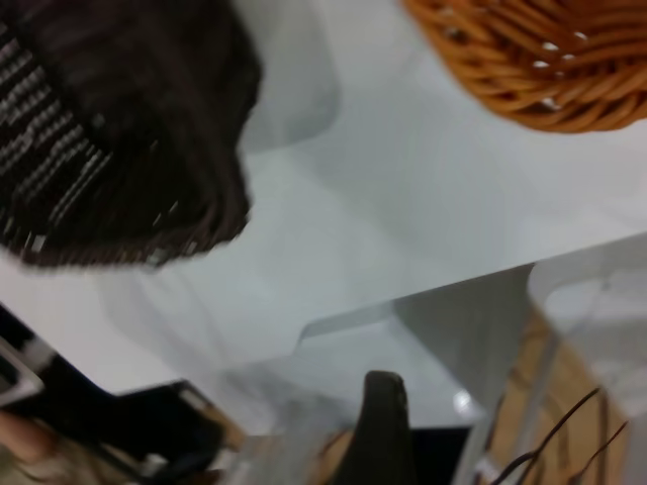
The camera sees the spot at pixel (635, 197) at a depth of 28.1 centimetres.
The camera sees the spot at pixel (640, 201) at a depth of 28.1 centimetres.
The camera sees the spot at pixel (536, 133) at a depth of 28.3 centimetres.
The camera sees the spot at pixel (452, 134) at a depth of 30.5 centimetres.
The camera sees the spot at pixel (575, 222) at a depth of 30.4 centimetres.
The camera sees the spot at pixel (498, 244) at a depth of 33.7 centimetres.
